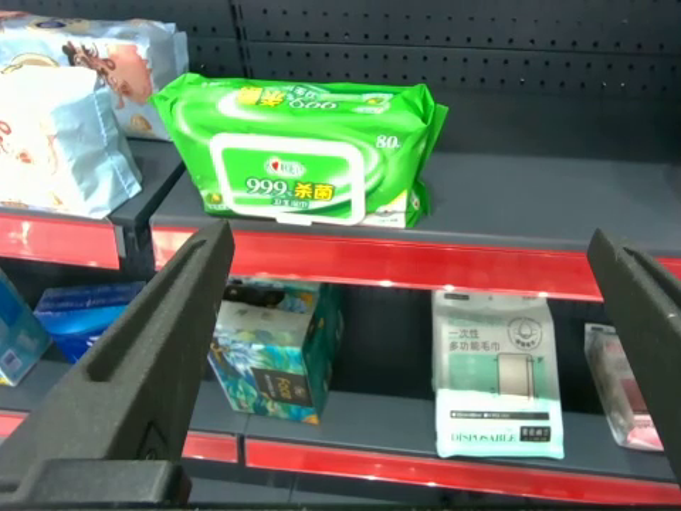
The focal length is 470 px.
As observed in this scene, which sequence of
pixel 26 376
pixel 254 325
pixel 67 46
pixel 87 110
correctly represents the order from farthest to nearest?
pixel 26 376 > pixel 254 325 > pixel 67 46 > pixel 87 110

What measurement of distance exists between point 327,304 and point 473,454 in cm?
27.9

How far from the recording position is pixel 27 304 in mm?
811

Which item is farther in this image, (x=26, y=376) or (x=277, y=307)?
(x=26, y=376)

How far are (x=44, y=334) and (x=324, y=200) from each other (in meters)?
0.65

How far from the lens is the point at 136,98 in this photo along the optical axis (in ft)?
1.56

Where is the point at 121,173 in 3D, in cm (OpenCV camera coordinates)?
(-18.5, -6.9, 41.9)

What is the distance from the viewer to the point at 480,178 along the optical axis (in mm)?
439

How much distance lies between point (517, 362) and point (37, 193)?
0.58 meters

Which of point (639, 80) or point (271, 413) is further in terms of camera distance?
point (271, 413)

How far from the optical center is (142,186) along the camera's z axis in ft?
1.45

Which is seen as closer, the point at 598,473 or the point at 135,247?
the point at 135,247

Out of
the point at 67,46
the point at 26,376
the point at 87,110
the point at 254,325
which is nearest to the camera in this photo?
the point at 87,110

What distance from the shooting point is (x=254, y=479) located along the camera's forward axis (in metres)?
0.85

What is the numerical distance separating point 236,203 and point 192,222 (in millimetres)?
49

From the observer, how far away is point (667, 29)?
49.4cm

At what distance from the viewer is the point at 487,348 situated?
2.126ft

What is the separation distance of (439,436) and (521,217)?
355 mm

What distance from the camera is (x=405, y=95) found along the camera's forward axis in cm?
33.7

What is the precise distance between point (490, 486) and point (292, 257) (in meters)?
0.46

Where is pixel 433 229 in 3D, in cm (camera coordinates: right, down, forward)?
(7.7, -2.1, 37.9)

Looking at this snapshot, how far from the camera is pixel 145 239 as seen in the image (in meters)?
0.42

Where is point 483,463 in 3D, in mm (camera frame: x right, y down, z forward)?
(190, 276, 608)
